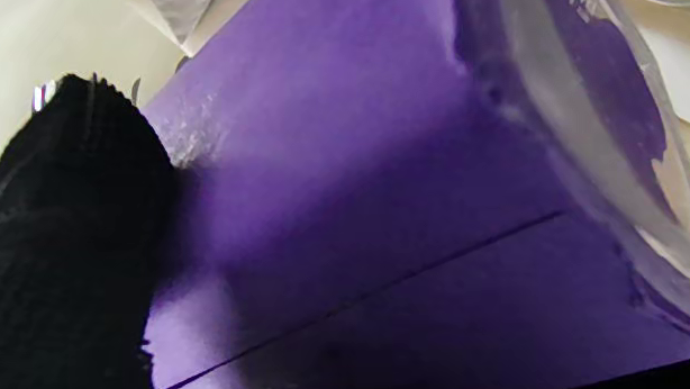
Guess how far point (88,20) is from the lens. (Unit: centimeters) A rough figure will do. 89 centimeters
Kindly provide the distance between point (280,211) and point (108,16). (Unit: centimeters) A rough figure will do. 89 centimeters
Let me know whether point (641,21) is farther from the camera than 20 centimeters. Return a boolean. True
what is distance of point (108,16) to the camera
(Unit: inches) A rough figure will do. 34 inches
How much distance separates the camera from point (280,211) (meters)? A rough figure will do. 0.08 meters
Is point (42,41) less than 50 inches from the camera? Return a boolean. True
